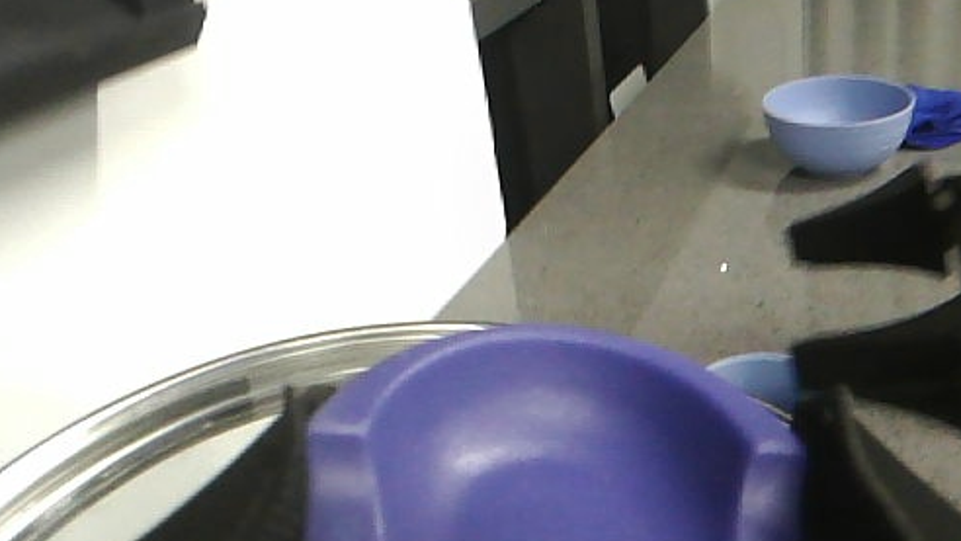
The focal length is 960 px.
Q1. Hey, how wide's the small blue bowl located at 836,127 (cm)?
A1. 13.0 cm

Q2. What depth does the camera see the blue cloth at (cm)?
A2. 102.9 cm

Q3. From the camera, how far is the small blue bowl located at 836,127 (cm)?
A3. 91.4 cm

Q4. From the small blue bowl located at 836,127, how far is the blue cloth located at 950,118 (cm)?
A4. 19.0 cm

